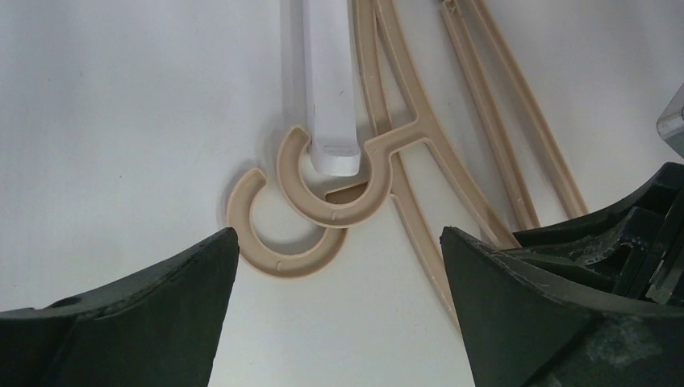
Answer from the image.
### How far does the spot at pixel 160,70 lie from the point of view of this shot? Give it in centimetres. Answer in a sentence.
The spot at pixel 160,70 lies at roughly 22 centimetres from the camera.

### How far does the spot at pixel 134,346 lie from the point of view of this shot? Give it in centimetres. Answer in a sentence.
The spot at pixel 134,346 lies at roughly 8 centimetres from the camera.

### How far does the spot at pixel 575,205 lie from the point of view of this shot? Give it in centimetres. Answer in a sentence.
The spot at pixel 575,205 lies at roughly 30 centimetres from the camera.

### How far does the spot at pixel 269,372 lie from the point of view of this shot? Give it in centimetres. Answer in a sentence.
The spot at pixel 269,372 lies at roughly 21 centimetres from the camera.

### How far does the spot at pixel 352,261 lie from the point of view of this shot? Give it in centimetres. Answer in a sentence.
The spot at pixel 352,261 lies at roughly 23 centimetres from the camera.

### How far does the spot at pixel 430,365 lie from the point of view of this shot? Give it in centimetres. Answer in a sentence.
The spot at pixel 430,365 lies at roughly 24 centimetres from the camera.

